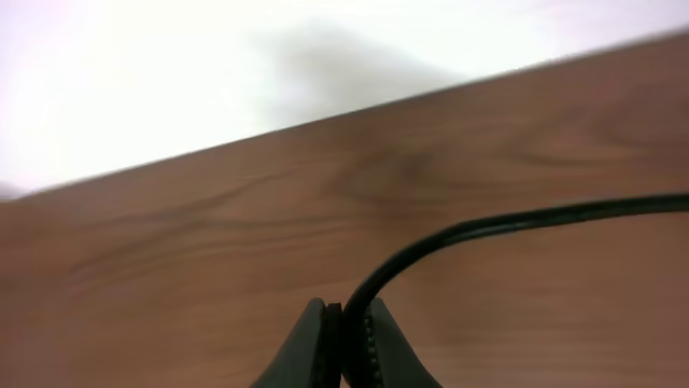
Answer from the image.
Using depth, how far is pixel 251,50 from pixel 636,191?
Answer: About 0.401 m.
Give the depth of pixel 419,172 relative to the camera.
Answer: About 0.396 m.
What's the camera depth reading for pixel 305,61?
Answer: About 0.367 m.
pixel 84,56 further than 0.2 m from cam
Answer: Yes.
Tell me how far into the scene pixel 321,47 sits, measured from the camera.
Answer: About 0.353 m.
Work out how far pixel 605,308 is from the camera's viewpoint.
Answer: About 0.306 m.
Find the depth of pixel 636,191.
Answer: About 0.336 m.
